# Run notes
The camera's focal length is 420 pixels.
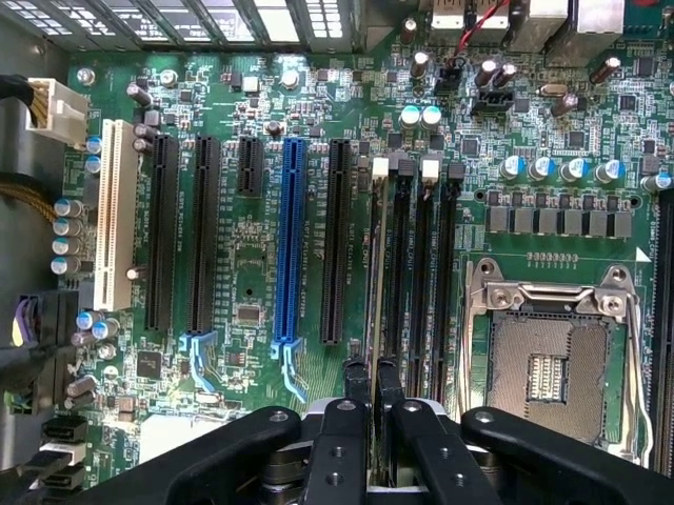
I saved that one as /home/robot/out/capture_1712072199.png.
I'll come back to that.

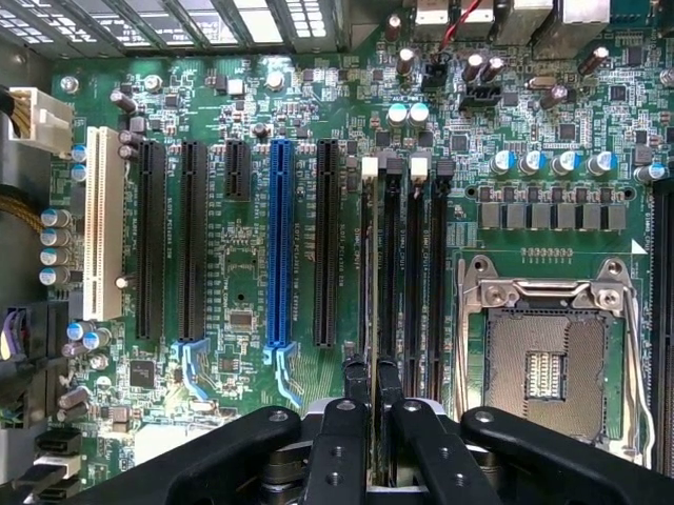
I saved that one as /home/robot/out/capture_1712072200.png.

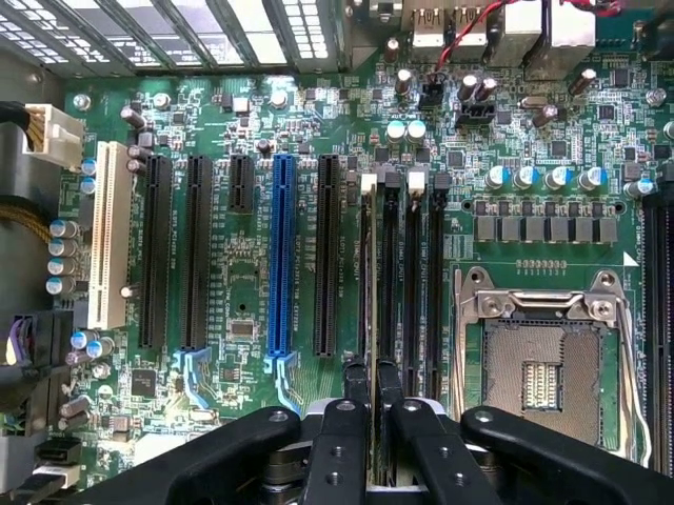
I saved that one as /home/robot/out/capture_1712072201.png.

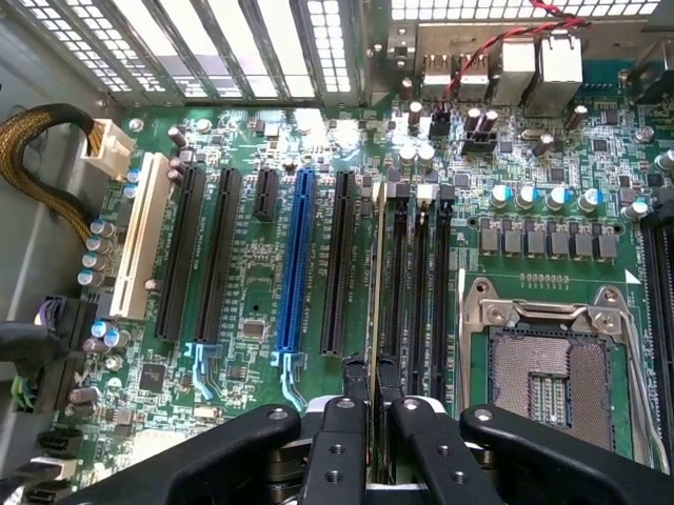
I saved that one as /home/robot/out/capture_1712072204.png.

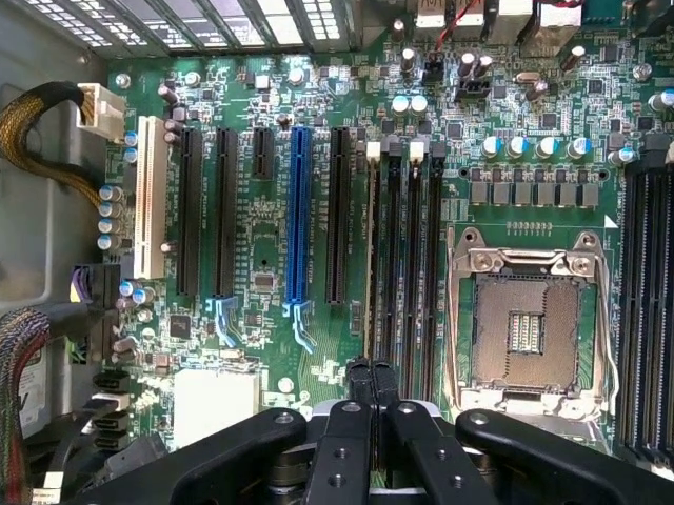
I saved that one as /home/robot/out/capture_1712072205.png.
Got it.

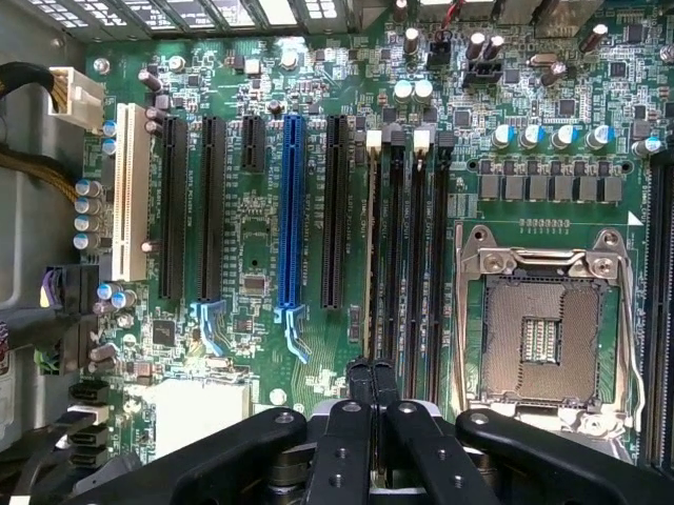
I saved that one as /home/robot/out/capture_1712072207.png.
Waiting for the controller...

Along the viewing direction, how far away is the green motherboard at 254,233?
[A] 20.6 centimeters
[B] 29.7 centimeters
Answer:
[A]
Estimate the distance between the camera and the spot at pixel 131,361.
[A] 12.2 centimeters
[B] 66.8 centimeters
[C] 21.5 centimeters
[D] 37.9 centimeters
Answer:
[C]
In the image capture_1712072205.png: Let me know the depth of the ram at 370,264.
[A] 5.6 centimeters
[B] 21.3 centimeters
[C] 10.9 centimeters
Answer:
[B]
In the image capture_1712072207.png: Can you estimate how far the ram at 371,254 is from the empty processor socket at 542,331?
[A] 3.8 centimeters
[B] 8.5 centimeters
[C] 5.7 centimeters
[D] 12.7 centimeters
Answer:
[B]
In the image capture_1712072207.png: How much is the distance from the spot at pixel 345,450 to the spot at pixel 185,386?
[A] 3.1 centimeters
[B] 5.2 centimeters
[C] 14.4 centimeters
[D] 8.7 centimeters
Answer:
[C]
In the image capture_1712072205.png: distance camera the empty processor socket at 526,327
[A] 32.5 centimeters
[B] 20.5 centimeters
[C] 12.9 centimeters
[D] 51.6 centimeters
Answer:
[B]
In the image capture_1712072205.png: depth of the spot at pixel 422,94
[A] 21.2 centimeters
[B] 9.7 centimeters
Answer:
[A]
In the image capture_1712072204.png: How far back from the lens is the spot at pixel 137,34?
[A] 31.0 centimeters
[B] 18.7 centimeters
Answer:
[B]
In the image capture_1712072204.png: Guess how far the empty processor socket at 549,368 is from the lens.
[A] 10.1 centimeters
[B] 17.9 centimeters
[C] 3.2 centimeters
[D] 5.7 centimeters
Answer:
[B]
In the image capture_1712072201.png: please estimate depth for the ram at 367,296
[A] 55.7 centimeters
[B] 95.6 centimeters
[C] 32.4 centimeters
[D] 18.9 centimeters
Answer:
[D]
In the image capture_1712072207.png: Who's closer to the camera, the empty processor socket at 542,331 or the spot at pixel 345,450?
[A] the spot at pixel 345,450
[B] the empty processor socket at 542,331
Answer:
[A]
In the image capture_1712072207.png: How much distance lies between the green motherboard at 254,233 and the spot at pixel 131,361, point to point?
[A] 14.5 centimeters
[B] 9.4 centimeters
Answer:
[B]
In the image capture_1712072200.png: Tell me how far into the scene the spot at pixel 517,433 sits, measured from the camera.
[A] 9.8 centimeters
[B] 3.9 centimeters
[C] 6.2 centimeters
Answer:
[A]
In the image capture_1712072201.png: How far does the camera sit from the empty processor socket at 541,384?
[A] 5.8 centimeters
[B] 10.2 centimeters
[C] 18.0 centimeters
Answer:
[C]
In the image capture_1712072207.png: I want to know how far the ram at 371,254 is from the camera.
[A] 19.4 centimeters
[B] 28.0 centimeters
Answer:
[A]
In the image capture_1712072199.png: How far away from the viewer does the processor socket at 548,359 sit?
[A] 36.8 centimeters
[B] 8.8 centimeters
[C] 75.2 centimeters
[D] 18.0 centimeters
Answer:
[D]
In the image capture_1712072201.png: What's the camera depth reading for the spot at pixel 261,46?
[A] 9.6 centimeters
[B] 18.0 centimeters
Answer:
[B]
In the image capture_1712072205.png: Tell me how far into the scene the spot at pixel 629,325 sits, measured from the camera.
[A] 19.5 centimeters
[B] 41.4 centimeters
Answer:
[A]
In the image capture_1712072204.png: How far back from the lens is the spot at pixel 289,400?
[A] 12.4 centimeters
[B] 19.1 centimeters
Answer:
[B]
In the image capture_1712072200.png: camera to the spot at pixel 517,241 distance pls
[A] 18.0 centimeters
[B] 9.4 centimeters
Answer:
[A]
